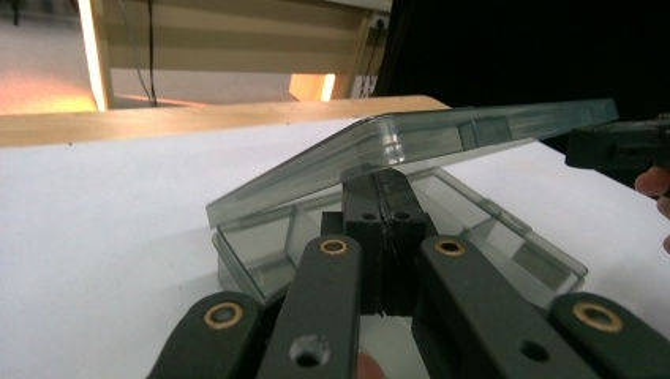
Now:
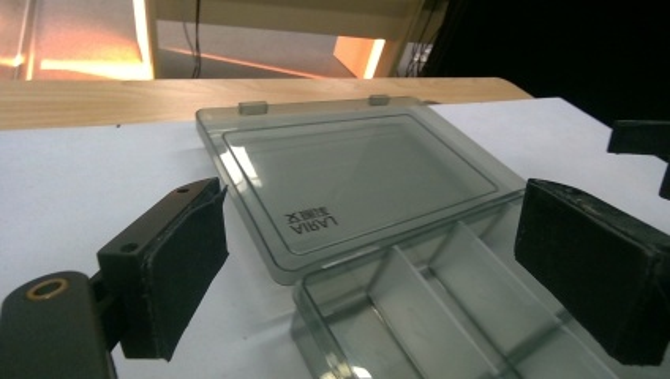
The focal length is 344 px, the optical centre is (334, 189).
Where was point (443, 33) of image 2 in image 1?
[385, 63]
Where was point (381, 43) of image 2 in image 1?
[332, 78]
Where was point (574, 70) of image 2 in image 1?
[499, 88]
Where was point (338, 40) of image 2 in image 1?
[292, 78]
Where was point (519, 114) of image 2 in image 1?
hidden
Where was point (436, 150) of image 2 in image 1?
hidden
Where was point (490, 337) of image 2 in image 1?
hidden
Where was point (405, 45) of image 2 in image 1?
[354, 78]
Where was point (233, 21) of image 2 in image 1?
[186, 65]
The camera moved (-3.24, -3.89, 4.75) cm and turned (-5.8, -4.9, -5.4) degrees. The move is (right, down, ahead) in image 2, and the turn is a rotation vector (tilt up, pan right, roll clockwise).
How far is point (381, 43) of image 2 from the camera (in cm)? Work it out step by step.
In image 1: (332, 78)
Lens distortion: small
Without the rotation = (332, 78) rotated by (5.8, 4.9, 5.4) degrees = (375, 39)
Shift in x = 375 − 381 = -6 px, too small to triangulate
Estimated depth ≈ 187.4 cm
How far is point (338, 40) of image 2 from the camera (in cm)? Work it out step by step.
In image 1: (292, 78)
Lens distortion: small
Without the rotation = (292, 78) rotated by (5.8, 4.9, 5.4) degrees = (333, 37)
Shift in x = 333 − 338 = -5 px, too small to triangulate
Estimated depth ≈ 222.5 cm
